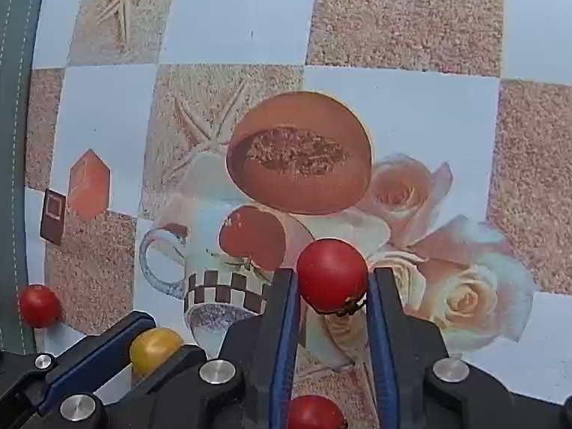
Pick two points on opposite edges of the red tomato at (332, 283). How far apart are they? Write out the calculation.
Real size ≈ 2.0 cm
Edge pixels: (332, 238), (332, 313)
Size in pixels = 313 - 238 = 75 px
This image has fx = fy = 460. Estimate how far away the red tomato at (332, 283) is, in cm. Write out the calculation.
Depth = focal length · real size / size in pixels = 460 · 2.0 / 75 = 12.3 cm
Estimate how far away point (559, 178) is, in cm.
12.6
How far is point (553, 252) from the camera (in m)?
0.125
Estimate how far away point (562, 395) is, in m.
0.120
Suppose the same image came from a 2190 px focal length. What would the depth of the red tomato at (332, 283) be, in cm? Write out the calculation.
Depth = focal length · real size / size in pixels = 2190 · 2.0 / 75 = 58.4 cm
